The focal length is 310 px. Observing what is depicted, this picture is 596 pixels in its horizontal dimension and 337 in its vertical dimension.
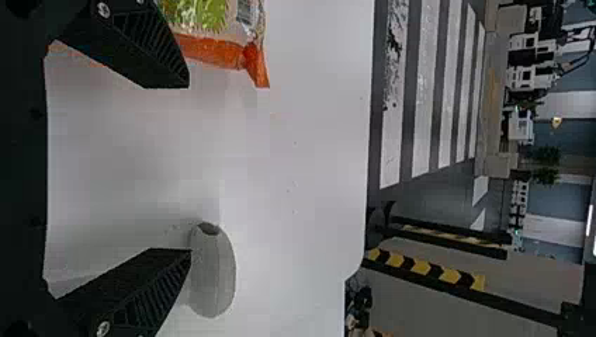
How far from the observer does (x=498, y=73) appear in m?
6.032

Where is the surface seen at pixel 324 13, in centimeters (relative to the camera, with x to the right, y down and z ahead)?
(3.0, -22.0, 43.4)

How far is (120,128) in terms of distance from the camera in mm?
240

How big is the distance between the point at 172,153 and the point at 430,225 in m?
2.524

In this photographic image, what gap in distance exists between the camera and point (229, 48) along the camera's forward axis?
0.260m

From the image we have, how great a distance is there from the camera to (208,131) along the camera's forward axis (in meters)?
0.302

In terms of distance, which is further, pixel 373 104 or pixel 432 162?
pixel 432 162

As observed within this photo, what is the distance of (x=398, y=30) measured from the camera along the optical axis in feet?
8.039

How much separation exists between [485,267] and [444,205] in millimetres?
2232

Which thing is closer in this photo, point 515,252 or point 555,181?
point 515,252

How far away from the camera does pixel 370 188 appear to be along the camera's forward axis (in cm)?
232.5

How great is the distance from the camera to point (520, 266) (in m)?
2.135

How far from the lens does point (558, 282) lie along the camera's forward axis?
6.358ft

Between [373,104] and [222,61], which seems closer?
[222,61]

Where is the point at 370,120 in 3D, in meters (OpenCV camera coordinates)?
(0.491, -0.343, 2.220)

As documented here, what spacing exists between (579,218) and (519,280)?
45.773 feet

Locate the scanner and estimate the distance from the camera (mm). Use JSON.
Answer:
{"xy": [218, 274], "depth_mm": 248}

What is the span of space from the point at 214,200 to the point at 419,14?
10.158 ft
